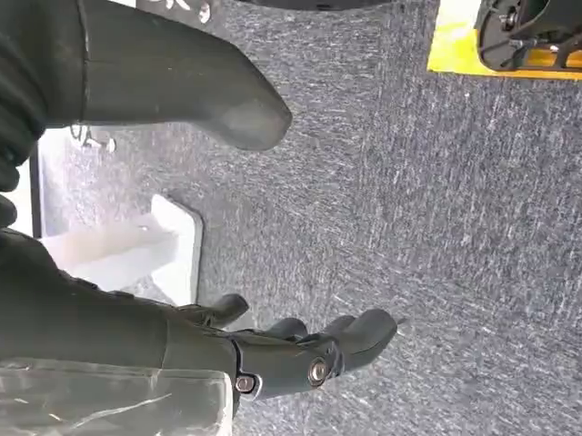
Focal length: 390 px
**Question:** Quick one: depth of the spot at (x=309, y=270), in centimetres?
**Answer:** 65.2 cm.

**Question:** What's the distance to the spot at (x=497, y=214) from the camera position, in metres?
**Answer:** 0.446 m.

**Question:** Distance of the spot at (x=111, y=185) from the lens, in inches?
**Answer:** 45.8 in.

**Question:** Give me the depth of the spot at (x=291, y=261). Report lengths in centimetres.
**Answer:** 67.8 cm.

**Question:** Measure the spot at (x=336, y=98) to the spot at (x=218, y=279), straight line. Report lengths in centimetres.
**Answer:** 44.9 cm.

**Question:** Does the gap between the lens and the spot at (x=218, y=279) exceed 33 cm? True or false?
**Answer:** True.

